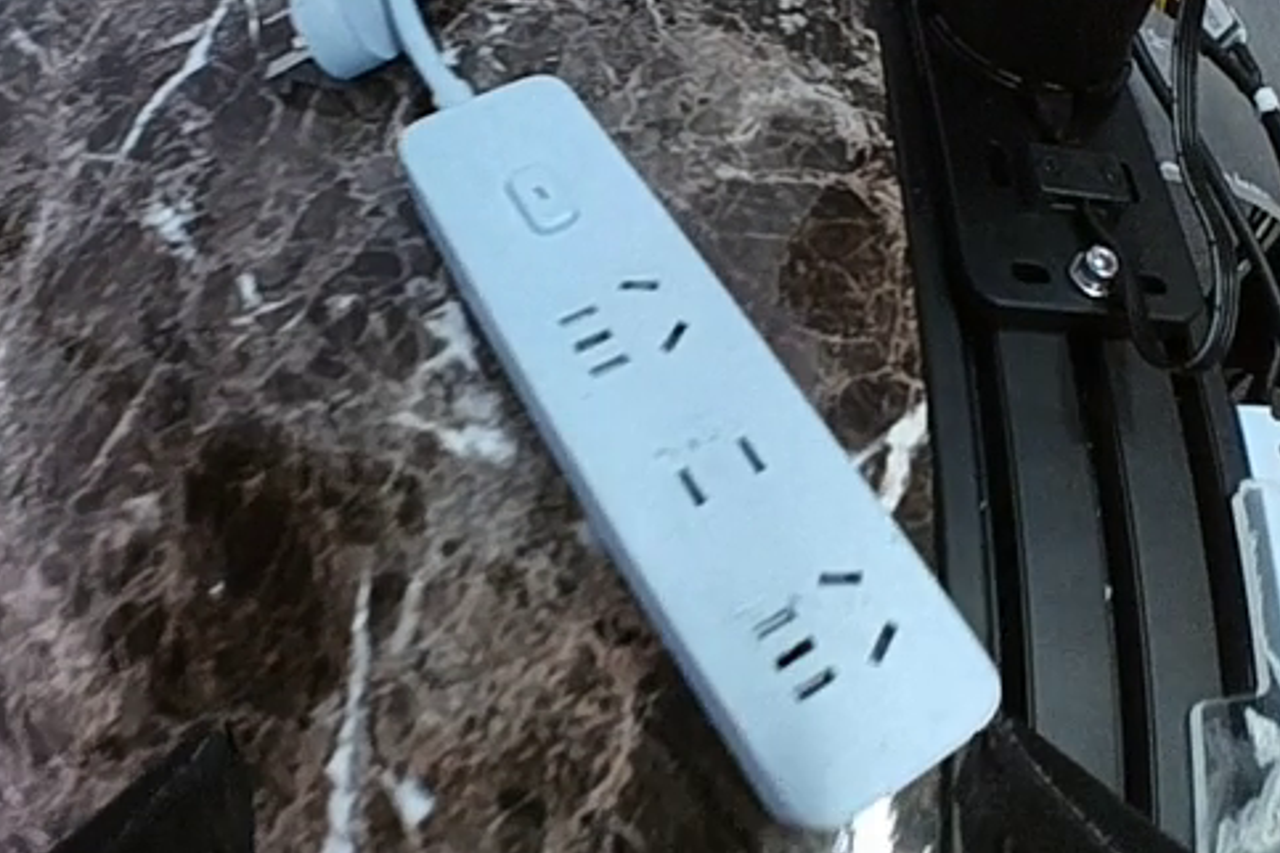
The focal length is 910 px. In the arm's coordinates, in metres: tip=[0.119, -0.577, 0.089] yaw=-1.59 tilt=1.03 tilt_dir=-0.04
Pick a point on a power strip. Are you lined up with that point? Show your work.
Power strip: at (822, 647)
Spot straight below the gripper: (610, 818)
Error right in the image ≈ 0.036 m
Error up in the image ≈ 0.026 m
Image right, in the arm's axes = (cos(yaw), sin(yaw)) = (cos(-1.59), sin(-1.59)) = (-0.019, -1.000)
Image up, in the arm's axes = (-sin(yaw), cos(yaw)) = (1.000, -0.019)
Move = error right * image right + error up * image up = 0.036 * (-0.019, -1.000) + 0.026 * (1.000, -0.019) = (0.025, -0.036) m
Target = tip + move = (0.119, -0.577) + (0.025, -0.036) = (0.144, -0.613) m
Length of the move = sqrt(0.025^2 + (-0.036)^2) = 0.044 m
Lined up (within 0.02 m)? 0.044 >= 0.02, so no
